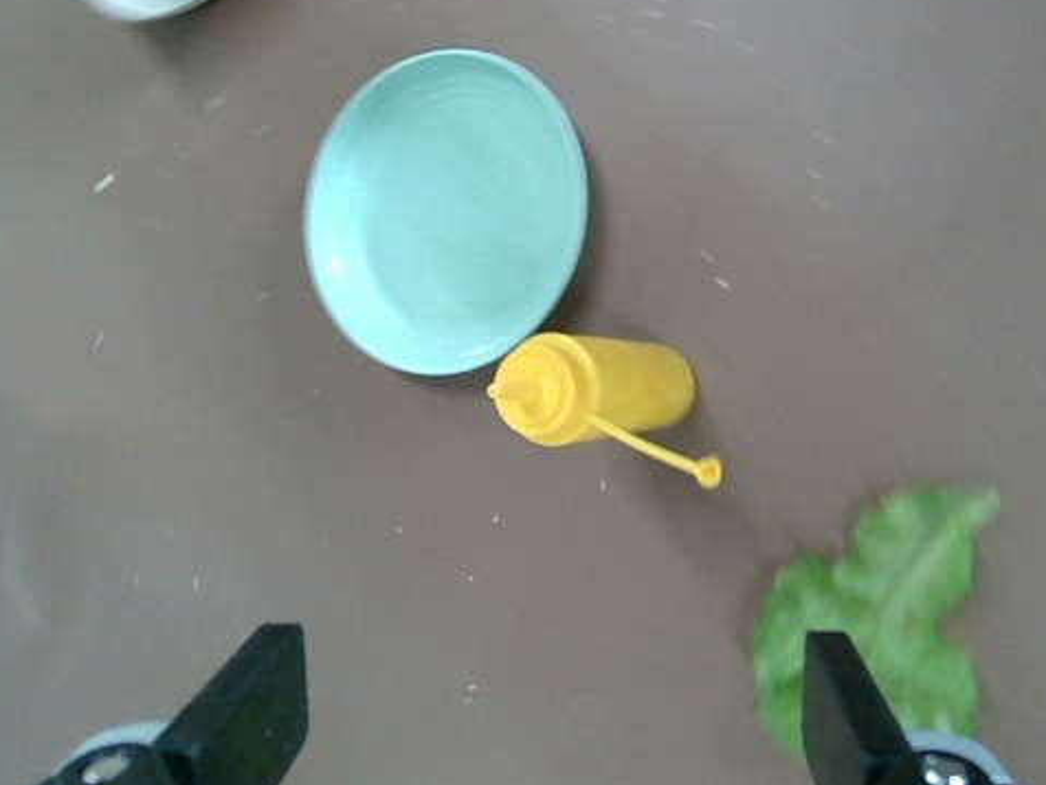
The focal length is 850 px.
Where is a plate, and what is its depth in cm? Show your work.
Position in the image: (449, 181)
Endpoints: (447, 51), (447, 372)
Span in the image = 372 - 51 = 321 px
Real span ≈ 19.7 cm
Depth = focal length · real span / span in the image = 850 · 19.7 / 321 = 52.2 cm
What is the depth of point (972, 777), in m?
0.102
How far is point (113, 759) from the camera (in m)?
0.108
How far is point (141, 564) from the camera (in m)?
0.640
